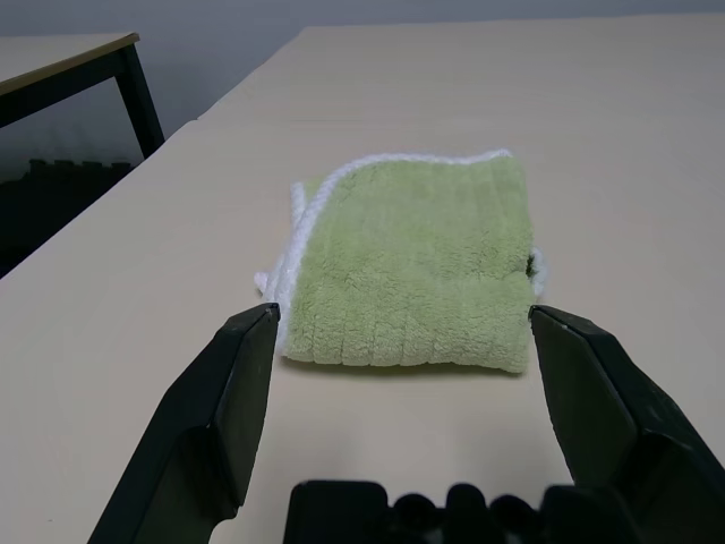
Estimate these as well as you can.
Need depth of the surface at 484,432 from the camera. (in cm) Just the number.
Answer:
18.5
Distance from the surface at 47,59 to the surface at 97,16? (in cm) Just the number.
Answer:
53.8
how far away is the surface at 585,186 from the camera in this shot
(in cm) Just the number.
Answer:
34.2
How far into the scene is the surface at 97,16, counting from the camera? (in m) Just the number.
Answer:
1.415
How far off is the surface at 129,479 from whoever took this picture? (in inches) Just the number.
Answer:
2.6
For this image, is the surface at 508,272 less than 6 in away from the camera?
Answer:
no
